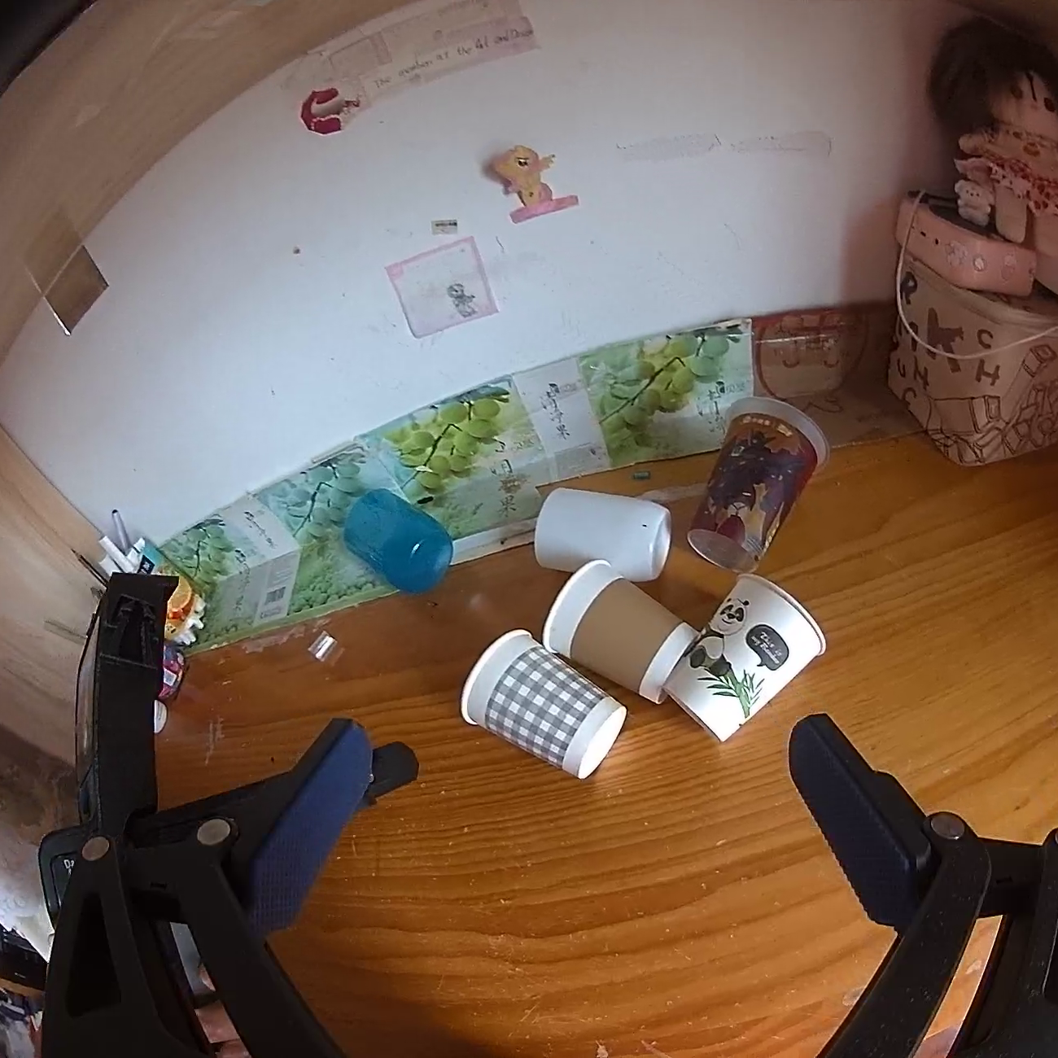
If depth keying removed only the more distant of the blue cup @ [396, 542] and the panda cup @ [746, 652], would the panda cup @ [746, 652] stay in the picture?
yes
If the picture were rotated 90 degrees to the left, would the blue cup @ [396, 542] sit above or below the panda cup @ [746, 652]?
below
If the photo is rotated 90 degrees clockwise, which ends up farther right: the white cup @ [604, 534] or the grey checked cup @ [547, 705]?
the white cup
In the camera image, is it false that the blue cup @ [396, 542] isn't on the dark printed plastic cup @ [762, 489]'s left?
yes
Right or left: which direction should I push the patterned bag @ [990, 375] to widen its gap from the photo's centre line?
right
